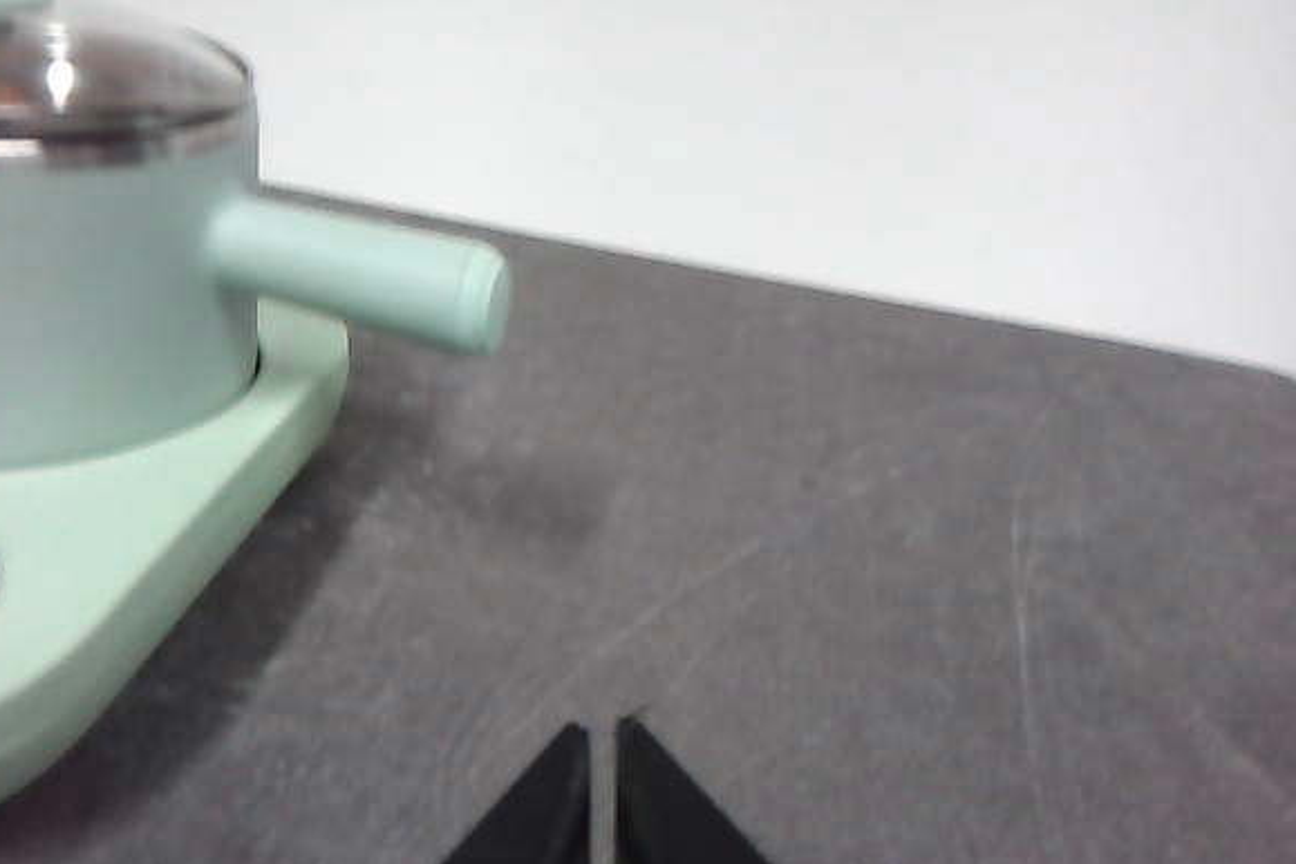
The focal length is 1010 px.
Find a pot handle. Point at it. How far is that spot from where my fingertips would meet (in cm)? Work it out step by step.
Where the fingertips would meet: at (605, 756), depth ~ 12.3 cm
Pot handle: at (365, 265), depth ~ 28.1 cm
Ahead = object depth - fingertip depth = 28.1 - 12.3 = 15.8 cm
Right of the fingertips ~ -6.5 cm
Down from the fingertips ~ -9.9 cm
Total distance = sqrt(ahead**2 + right**2 + down**2) = sqrt(15.8**2 + (-6.5)**2 + (-9.9)**2) = 19.7 cm
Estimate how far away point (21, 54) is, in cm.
25.4
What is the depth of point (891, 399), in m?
0.553
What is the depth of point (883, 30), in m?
0.618
